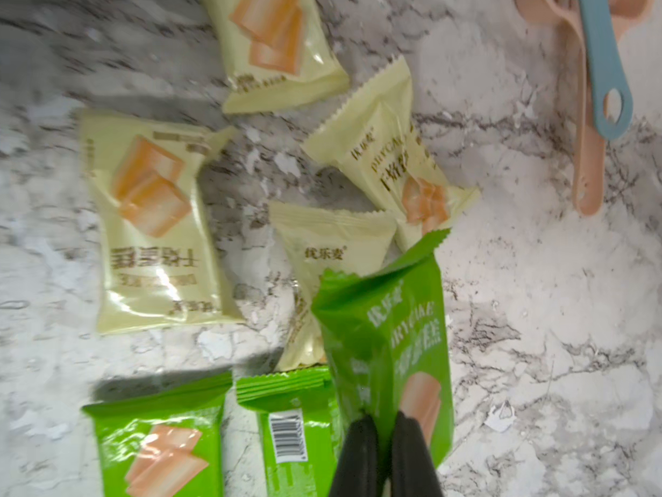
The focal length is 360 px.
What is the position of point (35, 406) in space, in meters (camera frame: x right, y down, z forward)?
(-0.113, 0.057, 0.156)

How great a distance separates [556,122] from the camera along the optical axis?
20.3 centimetres

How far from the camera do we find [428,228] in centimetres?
16.9

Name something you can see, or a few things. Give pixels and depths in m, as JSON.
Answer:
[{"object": "blue brush", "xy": [599, 47], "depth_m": 0.171}, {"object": "pink dustpan", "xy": [589, 175], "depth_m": 0.191}, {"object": "green cookie packet", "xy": [385, 320], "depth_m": 0.086}]

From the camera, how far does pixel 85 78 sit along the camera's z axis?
14.2cm

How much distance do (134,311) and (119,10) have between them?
103 mm

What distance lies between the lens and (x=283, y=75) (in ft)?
0.470

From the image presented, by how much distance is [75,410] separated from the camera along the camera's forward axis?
0.160 meters

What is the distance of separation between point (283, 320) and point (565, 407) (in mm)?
217

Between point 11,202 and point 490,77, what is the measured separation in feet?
0.713

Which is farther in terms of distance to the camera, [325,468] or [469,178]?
[469,178]

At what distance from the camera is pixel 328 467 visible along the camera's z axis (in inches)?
6.76

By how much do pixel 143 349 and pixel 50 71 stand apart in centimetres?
10.3

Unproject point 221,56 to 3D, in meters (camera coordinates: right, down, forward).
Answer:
(-0.040, -0.068, 0.141)

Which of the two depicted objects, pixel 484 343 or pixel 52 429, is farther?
pixel 484 343

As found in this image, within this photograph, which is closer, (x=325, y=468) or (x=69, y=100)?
(x=69, y=100)

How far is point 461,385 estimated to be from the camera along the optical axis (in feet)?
0.707

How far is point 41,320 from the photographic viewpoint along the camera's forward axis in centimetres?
15.2
